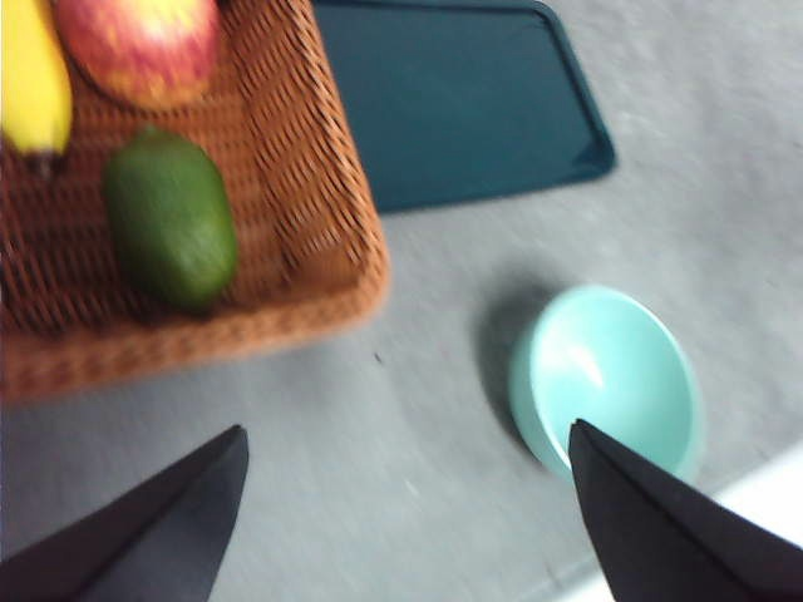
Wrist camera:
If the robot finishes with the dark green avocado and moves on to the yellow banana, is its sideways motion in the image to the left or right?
left
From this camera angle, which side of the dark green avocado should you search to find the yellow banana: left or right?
left
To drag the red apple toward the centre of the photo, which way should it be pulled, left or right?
right
